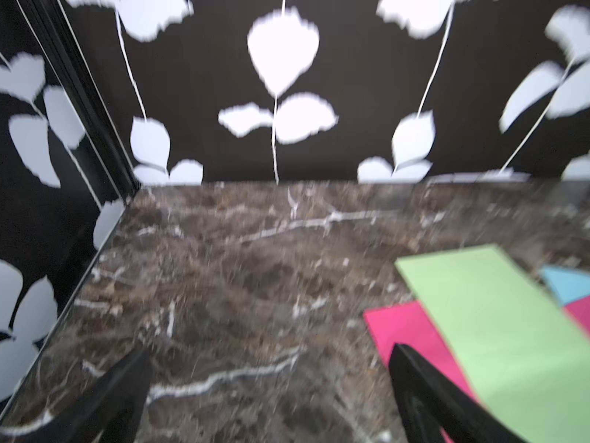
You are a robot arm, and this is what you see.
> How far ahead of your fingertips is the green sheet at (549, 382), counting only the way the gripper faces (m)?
The green sheet at (549, 382) is 0.082 m ahead.
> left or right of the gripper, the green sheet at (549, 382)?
Right!
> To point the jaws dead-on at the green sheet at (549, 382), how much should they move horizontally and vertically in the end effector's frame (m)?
Move 0.272 m right and 0.154 m down.
